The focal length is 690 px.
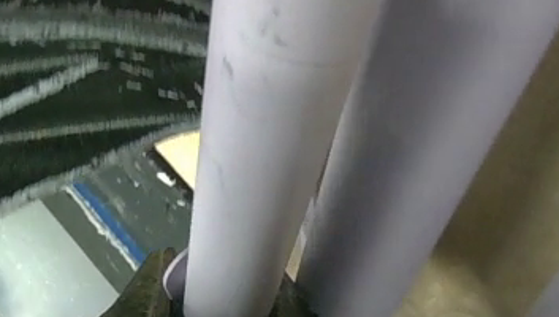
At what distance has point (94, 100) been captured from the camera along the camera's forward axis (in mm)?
99

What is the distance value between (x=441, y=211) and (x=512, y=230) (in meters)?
0.026

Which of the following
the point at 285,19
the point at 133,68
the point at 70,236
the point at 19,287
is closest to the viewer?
the point at 285,19

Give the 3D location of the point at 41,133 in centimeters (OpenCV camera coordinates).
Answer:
(-3.8, -0.4, 10.6)

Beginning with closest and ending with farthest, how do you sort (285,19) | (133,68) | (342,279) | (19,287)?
(285,19)
(133,68)
(342,279)
(19,287)

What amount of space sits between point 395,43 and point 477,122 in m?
0.016

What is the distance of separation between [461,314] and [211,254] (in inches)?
2.90

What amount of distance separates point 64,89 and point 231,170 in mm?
33

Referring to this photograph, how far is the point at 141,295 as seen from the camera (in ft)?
0.358

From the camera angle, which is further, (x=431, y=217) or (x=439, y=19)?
(x=431, y=217)

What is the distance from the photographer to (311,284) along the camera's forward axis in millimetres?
119

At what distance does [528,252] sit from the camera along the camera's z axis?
12.1 centimetres

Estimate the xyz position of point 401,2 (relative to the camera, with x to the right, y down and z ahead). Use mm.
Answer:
(13, -17, 77)

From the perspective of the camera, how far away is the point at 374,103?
0.087 metres

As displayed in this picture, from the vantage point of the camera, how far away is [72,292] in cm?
35.7

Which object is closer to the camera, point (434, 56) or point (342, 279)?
point (434, 56)

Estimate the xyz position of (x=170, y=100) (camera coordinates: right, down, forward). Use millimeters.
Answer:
(-16, -8, 101)

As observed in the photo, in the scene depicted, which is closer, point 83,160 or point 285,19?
point 285,19

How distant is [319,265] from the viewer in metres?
0.115

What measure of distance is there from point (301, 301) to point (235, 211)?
31 mm

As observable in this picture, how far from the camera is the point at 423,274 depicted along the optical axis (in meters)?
0.147

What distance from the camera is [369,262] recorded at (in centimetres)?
11.0
